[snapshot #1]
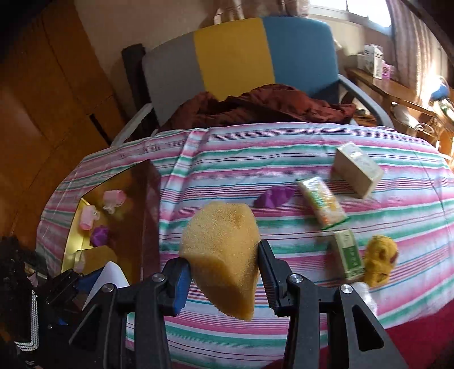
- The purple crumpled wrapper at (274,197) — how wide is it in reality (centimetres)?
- 3.4 cm.
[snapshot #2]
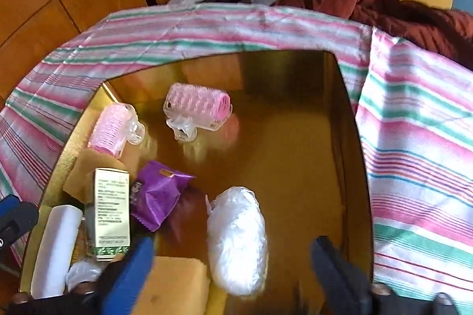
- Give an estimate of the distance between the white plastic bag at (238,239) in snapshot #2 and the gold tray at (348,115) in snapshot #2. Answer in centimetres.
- 12.1 cm.
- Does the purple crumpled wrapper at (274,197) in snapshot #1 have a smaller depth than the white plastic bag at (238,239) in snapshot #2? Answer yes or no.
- No.
